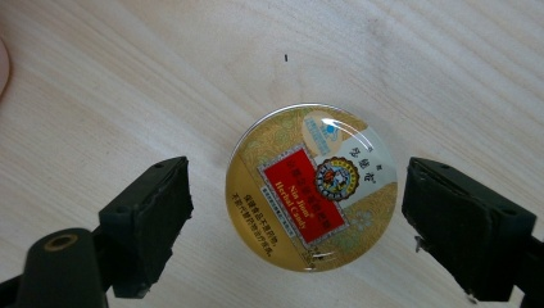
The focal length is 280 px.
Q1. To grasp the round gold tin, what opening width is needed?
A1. 68 millimetres

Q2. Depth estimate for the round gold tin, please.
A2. 111 millimetres

